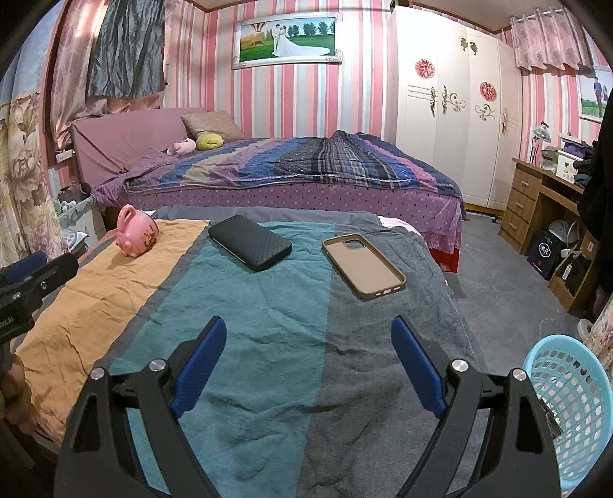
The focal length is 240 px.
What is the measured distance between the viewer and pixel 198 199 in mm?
967

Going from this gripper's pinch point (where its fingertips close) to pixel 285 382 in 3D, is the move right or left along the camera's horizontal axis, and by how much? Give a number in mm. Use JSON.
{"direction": "left", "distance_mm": 21}

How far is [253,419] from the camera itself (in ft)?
0.501

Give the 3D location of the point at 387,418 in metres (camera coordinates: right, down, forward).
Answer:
(0.066, 0.137, 0.150)

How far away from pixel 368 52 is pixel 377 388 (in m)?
3.055

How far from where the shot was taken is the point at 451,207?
0.828 meters

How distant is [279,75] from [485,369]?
10.007 ft

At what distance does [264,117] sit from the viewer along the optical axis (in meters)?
2.505

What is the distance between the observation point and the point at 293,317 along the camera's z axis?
0.855ft

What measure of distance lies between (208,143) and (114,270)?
5.772 ft

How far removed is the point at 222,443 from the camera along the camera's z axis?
0.131 meters

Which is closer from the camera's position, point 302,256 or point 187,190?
point 302,256

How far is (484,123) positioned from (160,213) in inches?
107.69

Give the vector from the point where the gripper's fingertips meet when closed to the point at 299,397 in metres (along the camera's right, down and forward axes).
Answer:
(-0.008, 0.089, 0.046)

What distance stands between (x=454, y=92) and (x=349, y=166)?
1.820m

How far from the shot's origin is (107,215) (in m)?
1.109

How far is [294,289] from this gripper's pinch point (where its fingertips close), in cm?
17.3

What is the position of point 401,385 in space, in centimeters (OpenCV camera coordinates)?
(8.4, 11.9, 17.4)

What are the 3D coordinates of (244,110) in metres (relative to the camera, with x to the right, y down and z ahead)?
(-0.777, -1.751, 2.470)

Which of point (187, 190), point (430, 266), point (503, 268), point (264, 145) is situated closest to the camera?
point (430, 266)

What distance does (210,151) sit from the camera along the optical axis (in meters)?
1.603

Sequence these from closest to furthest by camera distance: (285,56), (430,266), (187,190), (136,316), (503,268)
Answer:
(136,316)
(430,266)
(187,190)
(503,268)
(285,56)

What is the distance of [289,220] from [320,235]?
0.078 metres

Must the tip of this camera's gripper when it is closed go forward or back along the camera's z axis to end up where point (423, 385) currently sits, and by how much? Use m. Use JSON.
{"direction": "back", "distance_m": 0.058}

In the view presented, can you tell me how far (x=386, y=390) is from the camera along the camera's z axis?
0.563ft

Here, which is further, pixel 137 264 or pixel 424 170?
pixel 424 170
